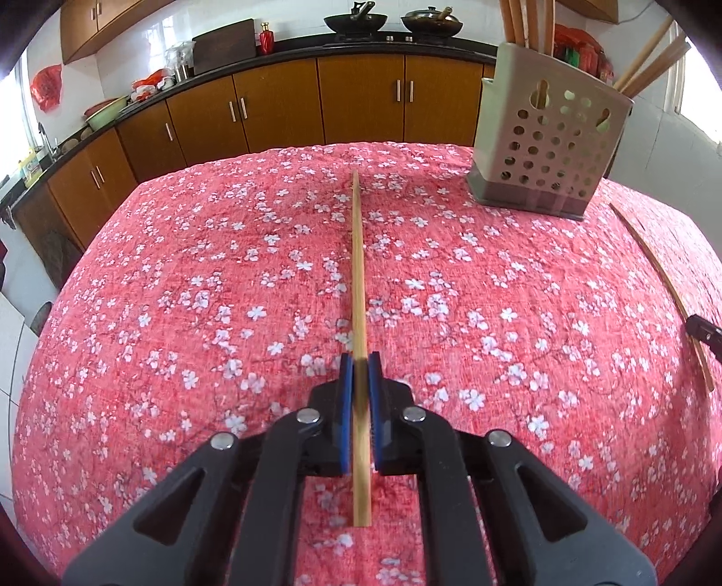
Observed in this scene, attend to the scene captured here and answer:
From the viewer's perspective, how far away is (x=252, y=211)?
22.1 cm

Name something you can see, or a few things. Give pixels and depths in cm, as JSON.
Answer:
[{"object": "grey perforated utensil holder", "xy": [548, 144], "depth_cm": 16.2}, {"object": "long bamboo chopstick", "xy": [358, 270], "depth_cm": 16.5}]

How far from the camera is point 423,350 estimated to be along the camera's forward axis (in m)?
0.14

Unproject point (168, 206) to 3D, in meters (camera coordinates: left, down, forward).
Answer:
(0.214, -0.099, 0.244)

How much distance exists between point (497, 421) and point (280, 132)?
1389 mm

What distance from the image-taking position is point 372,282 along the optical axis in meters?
0.17

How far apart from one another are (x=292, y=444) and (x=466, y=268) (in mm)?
150

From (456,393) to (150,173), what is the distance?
70.34 inches

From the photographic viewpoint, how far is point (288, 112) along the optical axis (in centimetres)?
105.2

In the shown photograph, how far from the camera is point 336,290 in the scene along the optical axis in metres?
0.16

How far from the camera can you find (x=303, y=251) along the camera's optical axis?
0.610 feet

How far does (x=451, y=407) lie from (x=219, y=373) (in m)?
0.12

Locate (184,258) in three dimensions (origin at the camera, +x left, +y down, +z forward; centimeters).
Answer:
(14.1, -2.9, 19.0)

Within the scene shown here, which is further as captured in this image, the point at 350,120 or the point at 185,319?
the point at 350,120

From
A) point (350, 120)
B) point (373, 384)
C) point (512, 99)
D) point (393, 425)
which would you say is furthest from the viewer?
point (350, 120)

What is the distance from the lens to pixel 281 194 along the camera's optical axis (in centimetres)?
23.5

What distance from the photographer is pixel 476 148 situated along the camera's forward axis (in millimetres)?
214

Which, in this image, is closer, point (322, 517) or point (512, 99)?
point (322, 517)
